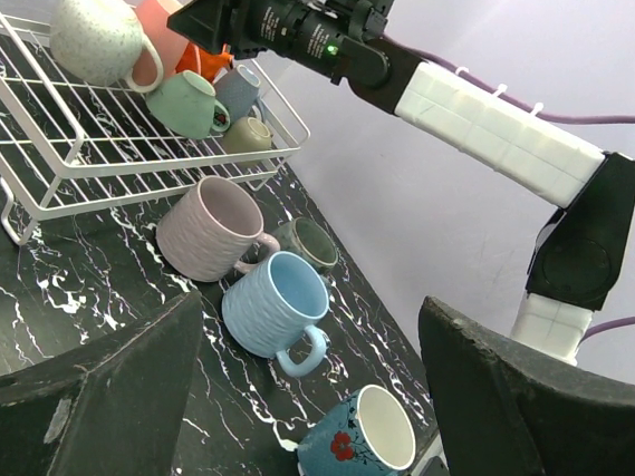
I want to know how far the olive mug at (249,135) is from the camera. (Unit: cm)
That's 62.8 cm.
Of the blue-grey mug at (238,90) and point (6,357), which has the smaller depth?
Point (6,357) is the nearer one.
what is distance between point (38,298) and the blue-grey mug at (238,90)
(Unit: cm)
Around 39.9 cm.
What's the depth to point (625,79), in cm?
61.2 cm, roughly.
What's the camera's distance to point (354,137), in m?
I'd say 0.853 m.
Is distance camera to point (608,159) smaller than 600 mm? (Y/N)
Y
